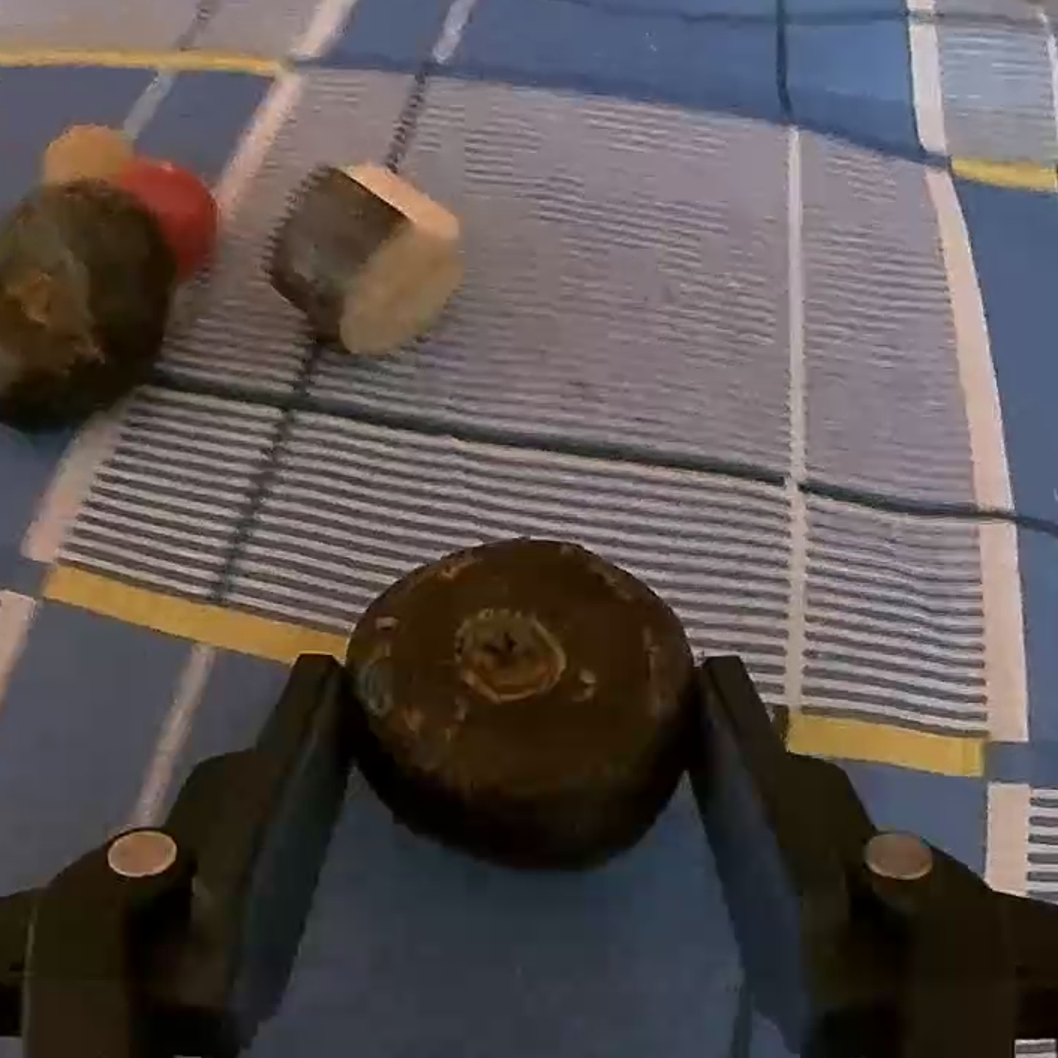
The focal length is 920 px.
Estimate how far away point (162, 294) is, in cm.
15.9
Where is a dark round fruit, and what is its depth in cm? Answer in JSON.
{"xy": [520, 706], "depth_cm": 10.7}
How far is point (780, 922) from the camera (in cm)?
7.3
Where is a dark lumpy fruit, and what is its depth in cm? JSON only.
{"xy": [74, 300], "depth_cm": 15.2}
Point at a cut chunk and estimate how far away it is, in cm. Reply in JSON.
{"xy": [373, 264], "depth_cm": 15.4}
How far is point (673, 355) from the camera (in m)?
0.176
